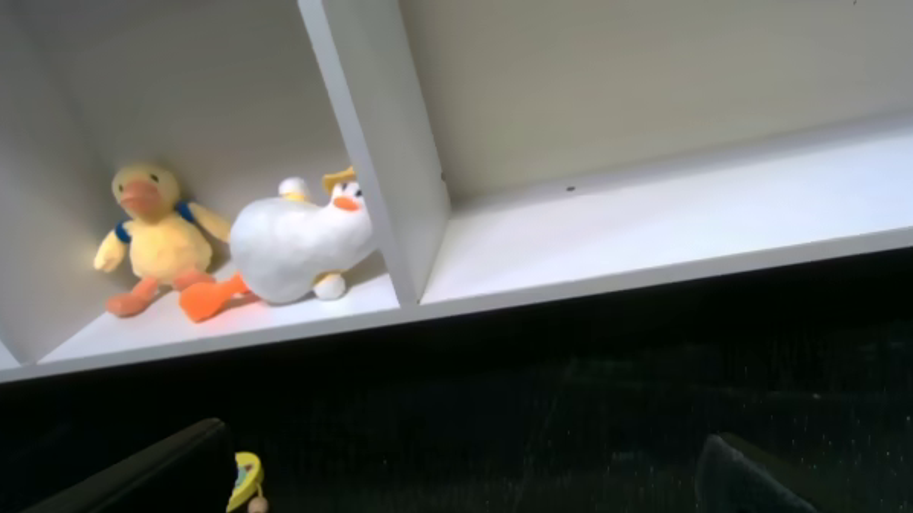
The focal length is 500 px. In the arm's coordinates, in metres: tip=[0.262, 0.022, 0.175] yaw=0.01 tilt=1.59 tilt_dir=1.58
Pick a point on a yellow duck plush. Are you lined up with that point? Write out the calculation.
Yellow duck plush: at (171, 252)
Where the gripper would land if lowered straight down: below the image
Gap right in the image: about -0.285 m
Gap up in the image: about 0.315 m
Image right, in the arm's axes = (cos(yaw), sin(yaw)) = (cos(0.01), sin(0.01)) = (1.000, 0.010)
Image up, in the arm's axes = (-sin(yaw), cos(yaw)) = (-0.010, 1.000)
Move = gap right * image right + gap up * image up = -0.285 * (1.000, 0.010) + 0.315 * (-0.010, 1.000) = (-0.288, 0.312) m
Goal = tip + move = (0.262, 0.022) + (-0.288, 0.312) = (-0.026, 0.334) m
Length of the move = sqrt((-0.288)^2 + 0.312^2) = 0.425 m
Lined up (within 0.02 m)? 0.425 >= 0.02, so no
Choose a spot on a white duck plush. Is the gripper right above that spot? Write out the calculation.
White duck plush: at (300, 241)
Where the gripper would land if lowered straight down: below the image
Gap right in the image: about -0.134 m
Gap up in the image: about 0.237 m
Image right, in the arm's axes = (cos(yaw), sin(yaw)) = (cos(0.01), sin(0.01)) = (1.000, 0.010)
Image up, in the arm's axes = (-sin(yaw), cos(yaw)) = (-0.010, 1.000)
Move = gap right * image right + gap up * image up = -0.134 * (1.000, 0.010) + 0.237 * (-0.010, 1.000) = (-0.136, 0.236) m
Goal = tip + move = (0.262, 0.022) + (-0.136, 0.236) = (0.126, 0.258) m
Length of the move = sqrt((-0.136)^2 + 0.236^2) = 0.272 m
Lined up (within 0.02 m)? 0.272 >= 0.02, so no
